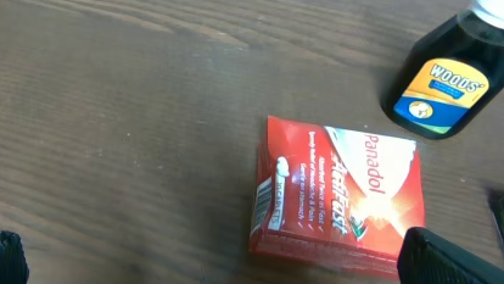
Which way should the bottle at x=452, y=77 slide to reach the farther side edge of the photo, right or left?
Left
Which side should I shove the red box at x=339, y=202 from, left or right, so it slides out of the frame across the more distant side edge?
Right
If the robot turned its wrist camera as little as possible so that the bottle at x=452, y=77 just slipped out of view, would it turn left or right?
Left
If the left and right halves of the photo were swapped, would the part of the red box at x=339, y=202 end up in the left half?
Yes
